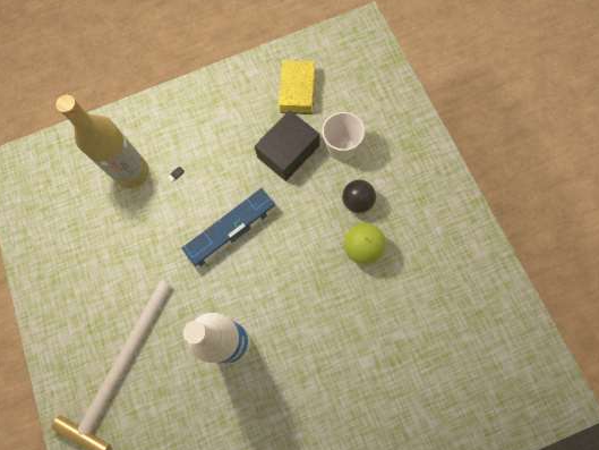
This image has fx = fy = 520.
1. From where the camera stands, is the bottle at (105, 144) or pixel (514, 139) closer?
The bottle at (105, 144)
2. Could you estimate how far pixel (182, 302) is from the camera?
About 101.8 centimeters
3. I want to know how far pixel (63, 65) is from the camera.
About 193.1 centimeters
4. Please compute the straight-line distance between the ball at (359, 196) and the bottle at (105, 144).
About 47.2 centimeters
5. What distance separates the box at (229, 228) from the camera?
About 101.5 centimeters
6. Tell me the distance from the viewpoint to the ball at (359, 196).
About 99.3 centimeters
7. Please tell me the depth of pixel (277, 22) as seen from the camera.
About 194.2 centimeters
